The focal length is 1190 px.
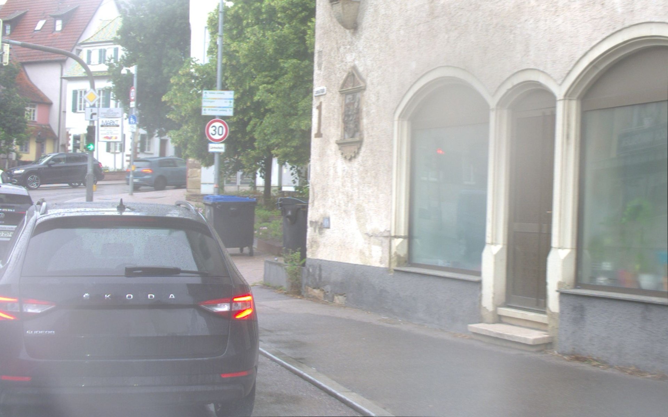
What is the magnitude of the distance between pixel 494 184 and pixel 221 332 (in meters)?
6.11

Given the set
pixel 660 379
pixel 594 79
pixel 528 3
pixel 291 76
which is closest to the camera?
pixel 660 379

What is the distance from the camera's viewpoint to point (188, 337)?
264 inches

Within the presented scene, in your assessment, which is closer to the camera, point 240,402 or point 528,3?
point 240,402

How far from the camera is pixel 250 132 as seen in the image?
3446cm

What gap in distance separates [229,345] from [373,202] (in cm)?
862

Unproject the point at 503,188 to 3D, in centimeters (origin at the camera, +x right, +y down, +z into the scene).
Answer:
(176, -16, 1221)

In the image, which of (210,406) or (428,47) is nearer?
(210,406)

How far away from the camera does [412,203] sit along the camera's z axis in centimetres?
1437

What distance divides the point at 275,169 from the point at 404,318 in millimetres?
22880

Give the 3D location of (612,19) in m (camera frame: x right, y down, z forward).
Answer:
(2.47, -1.61, 10.47)

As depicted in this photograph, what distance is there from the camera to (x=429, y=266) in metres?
14.0

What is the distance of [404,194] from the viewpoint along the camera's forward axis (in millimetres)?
14444

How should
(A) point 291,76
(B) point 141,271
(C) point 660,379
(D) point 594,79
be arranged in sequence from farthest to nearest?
(A) point 291,76
(D) point 594,79
(C) point 660,379
(B) point 141,271

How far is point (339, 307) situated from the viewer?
15.6 m

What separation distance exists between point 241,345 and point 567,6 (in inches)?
228

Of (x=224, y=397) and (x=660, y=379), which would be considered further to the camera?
(x=660, y=379)

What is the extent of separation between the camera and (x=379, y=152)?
15.0 meters

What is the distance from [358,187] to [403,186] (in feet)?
4.40

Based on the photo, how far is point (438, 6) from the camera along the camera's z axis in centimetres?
1367

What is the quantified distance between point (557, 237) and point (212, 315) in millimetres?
5584

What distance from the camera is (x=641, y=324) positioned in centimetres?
993

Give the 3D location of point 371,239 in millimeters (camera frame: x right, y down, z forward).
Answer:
(504, 448, 15283)
